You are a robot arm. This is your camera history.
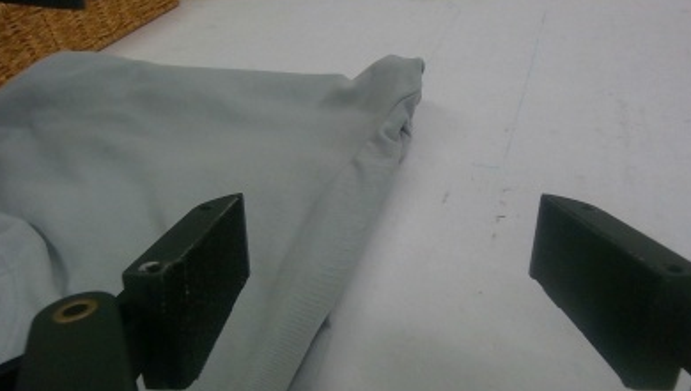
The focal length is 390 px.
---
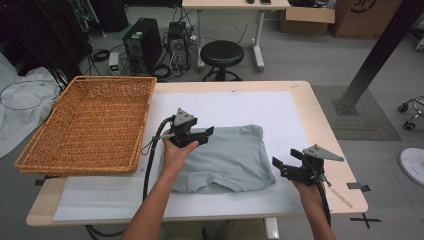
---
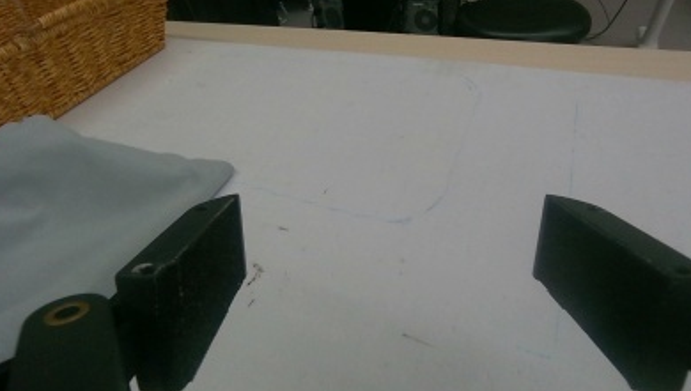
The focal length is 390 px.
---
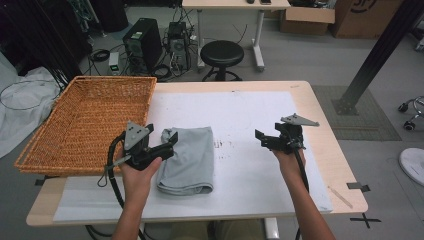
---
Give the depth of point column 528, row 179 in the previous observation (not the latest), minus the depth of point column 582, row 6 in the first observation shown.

-6.7 cm

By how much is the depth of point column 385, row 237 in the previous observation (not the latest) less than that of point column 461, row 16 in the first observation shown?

10.9 cm

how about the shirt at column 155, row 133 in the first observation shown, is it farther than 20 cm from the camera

yes

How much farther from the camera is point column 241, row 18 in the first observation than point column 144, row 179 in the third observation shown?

16.6 cm

